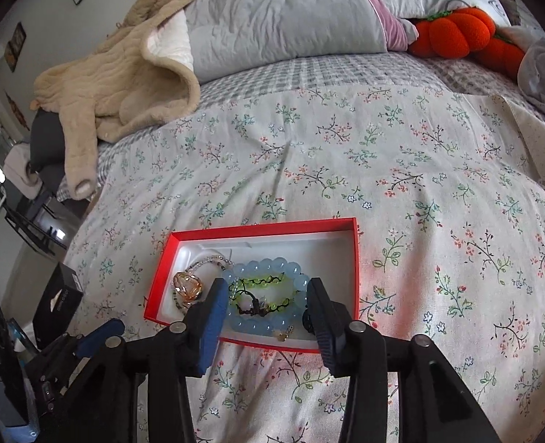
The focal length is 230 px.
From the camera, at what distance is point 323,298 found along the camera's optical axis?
9.4 cm

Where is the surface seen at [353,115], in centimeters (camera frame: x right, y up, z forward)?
(12.8, 16.8, 31.0)

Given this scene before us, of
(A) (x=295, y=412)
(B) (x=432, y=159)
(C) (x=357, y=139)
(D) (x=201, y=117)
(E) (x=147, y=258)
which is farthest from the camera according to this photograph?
(D) (x=201, y=117)

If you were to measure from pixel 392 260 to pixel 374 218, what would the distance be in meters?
0.046

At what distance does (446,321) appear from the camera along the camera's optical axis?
0.131 metres

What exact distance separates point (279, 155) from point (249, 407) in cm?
32.5

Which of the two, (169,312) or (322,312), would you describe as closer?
(322,312)

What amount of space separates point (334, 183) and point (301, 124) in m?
0.150

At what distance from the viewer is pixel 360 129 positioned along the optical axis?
309 millimetres

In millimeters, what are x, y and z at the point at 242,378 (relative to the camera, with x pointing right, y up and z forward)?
(-27, -138, 163)

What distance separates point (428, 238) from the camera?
0.568ft

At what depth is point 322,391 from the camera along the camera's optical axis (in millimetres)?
136

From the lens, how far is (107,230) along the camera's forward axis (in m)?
0.350

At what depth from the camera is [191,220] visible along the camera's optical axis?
0.291 meters

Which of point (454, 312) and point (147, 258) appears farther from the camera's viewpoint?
point (147, 258)

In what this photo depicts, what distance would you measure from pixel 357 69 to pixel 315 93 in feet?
0.478

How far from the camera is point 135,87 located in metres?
0.652

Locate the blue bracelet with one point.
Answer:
(264, 265)

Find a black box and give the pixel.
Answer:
[58,298]
